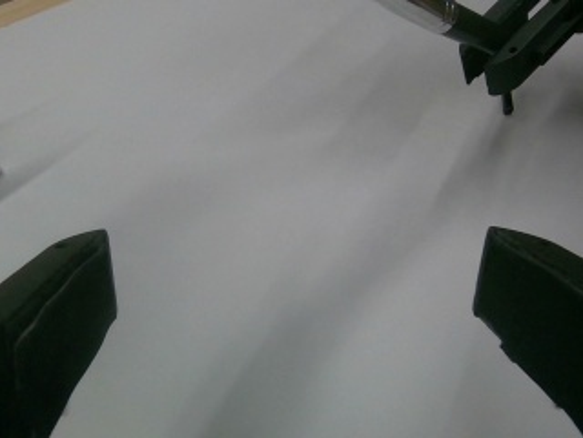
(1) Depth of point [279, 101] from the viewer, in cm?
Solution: 28.9 cm
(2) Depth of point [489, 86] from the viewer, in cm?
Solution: 19.6 cm
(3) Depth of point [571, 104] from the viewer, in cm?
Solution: 30.6 cm
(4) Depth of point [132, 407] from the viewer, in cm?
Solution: 15.1 cm
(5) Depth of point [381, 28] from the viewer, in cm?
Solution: 37.0 cm
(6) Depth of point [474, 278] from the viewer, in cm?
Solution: 20.4 cm
